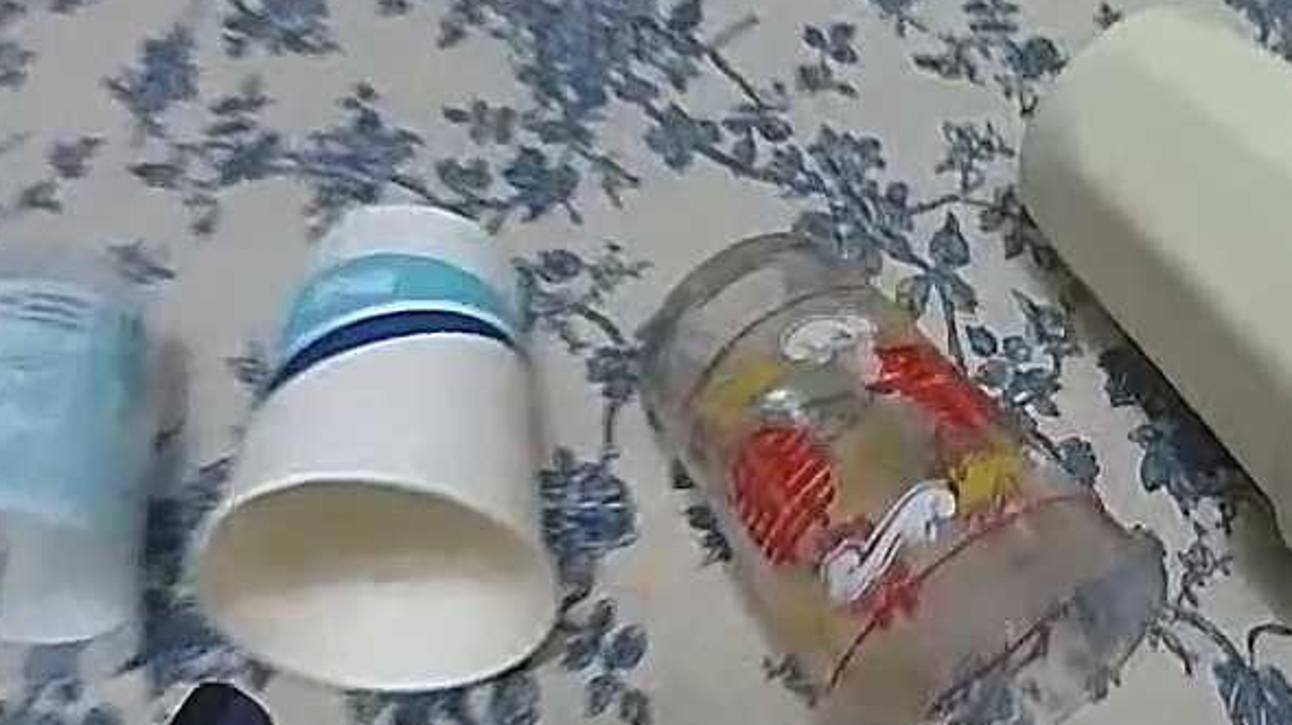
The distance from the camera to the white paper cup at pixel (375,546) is 25 centimeters.
